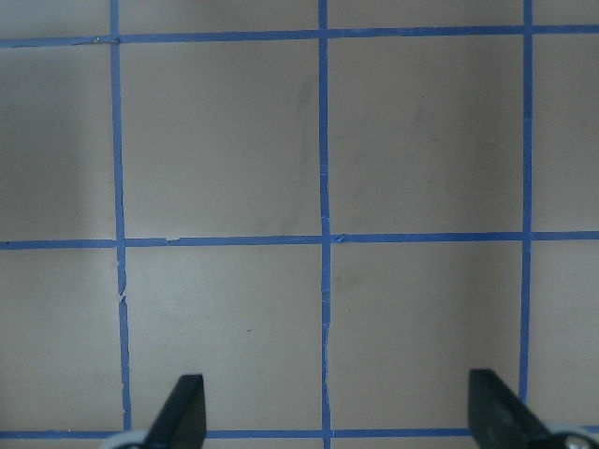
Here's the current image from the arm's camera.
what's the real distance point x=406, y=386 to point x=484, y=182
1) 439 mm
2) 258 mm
2
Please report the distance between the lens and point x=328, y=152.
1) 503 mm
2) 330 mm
1
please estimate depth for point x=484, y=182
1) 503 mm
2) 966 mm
1
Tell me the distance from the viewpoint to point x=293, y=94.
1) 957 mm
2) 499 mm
2
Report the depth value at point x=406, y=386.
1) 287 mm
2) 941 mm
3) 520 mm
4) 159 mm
3
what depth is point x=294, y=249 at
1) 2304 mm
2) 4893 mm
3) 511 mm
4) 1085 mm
3
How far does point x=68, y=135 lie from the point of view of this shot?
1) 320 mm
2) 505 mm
2
